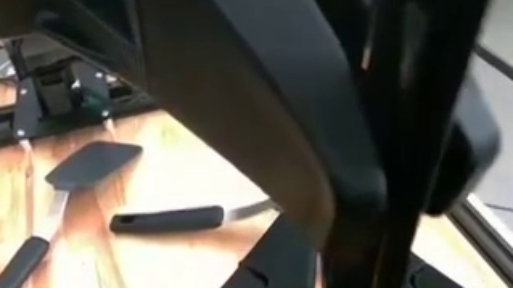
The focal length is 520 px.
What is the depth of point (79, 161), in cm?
63.2
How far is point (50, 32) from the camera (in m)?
0.09
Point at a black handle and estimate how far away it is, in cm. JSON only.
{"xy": [200, 218], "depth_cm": 53.1}
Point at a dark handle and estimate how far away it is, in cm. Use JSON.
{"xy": [28, 256], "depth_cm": 51.1}
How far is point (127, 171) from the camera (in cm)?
62.9
